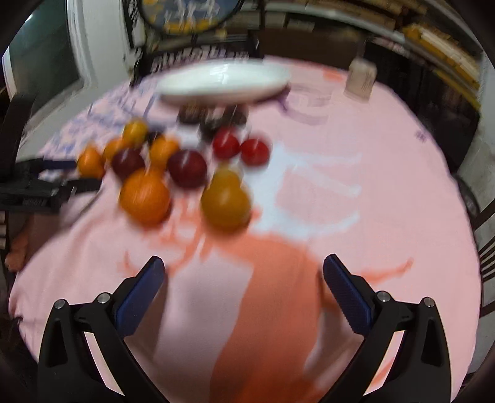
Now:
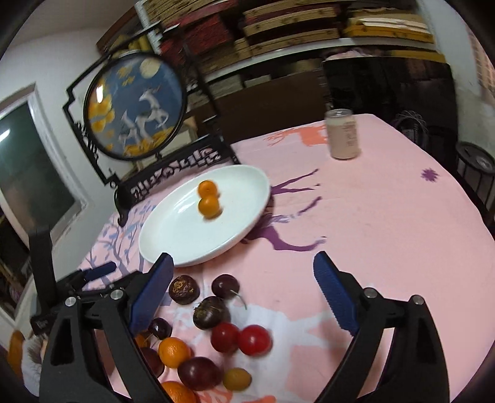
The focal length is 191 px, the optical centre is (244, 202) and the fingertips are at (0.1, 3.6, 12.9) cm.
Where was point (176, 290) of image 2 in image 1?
[188, 112]
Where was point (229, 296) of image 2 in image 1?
[236, 121]
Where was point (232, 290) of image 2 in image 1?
[240, 119]
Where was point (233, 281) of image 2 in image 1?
[242, 116]
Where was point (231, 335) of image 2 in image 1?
[233, 144]
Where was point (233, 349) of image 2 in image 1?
[231, 155]
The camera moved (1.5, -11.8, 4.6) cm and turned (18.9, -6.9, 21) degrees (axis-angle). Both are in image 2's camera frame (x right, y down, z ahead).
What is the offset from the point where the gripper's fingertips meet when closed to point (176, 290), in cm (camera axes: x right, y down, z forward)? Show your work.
Same point in image 1: (188, 112)
Lens distortion: too large to triangulate
Estimated depth: about 21.0 cm
Right of the camera: about -8.5 cm
Down from the camera: about 11.0 cm
From the fingertips = (right, down, depth) - fingertips = (-8.5, 11.0, 21.0) - (0.1, 3.6, 12.9) = (-8.6, 7.4, 8.1) cm
Between the fingers? no
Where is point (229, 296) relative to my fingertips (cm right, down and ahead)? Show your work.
Same point in image 1: (236, 121)
Lens distortion: too large to triangulate
Estimated depth: about 19.5 cm
Right of the camera: about -1.7 cm
Down from the camera: about 10.5 cm
From the fingertips = (right, down, depth) - fingertips = (-1.7, 10.5, 19.5) - (0.1, 3.6, 12.9) = (-1.8, 6.9, 6.6) cm
Between the fingers? no
